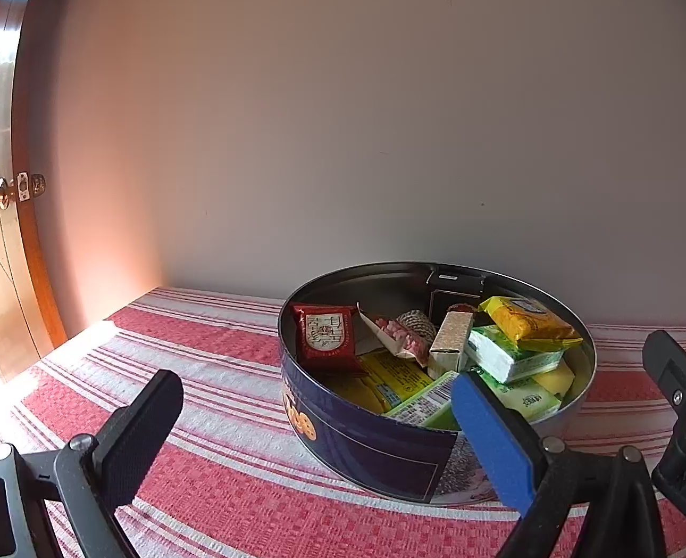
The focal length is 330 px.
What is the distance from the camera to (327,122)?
319mm

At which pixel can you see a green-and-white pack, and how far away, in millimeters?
(509,357), 191 millimeters

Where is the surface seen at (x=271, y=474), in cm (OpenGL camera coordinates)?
(-4.1, -11.8, -16.9)

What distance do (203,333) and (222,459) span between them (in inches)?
6.49

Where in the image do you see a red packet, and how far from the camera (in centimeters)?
[328,338], 18.5 centimeters

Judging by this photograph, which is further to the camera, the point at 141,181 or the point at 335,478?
the point at 141,181

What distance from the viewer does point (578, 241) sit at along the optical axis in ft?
0.951

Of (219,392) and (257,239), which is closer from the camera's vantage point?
(219,392)

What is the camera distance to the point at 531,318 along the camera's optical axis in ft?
0.650

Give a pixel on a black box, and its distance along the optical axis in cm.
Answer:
[456, 288], 31.8 cm

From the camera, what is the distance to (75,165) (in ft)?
1.394

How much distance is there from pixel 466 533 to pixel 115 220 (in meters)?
0.583

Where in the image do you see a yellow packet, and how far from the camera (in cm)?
(530,322), 19.1 cm

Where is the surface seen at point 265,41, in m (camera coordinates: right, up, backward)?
(-0.083, 0.273, -0.298)

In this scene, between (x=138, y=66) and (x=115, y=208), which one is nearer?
(x=138, y=66)

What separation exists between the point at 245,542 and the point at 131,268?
1.549ft

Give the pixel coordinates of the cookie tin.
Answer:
(382, 445)

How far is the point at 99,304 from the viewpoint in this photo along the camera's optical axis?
51.4 centimetres

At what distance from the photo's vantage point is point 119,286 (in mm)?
478

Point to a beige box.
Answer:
(452,346)

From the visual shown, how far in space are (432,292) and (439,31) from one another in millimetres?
273

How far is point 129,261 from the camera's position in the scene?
452 mm

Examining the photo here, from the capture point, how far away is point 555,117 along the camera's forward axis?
255 millimetres
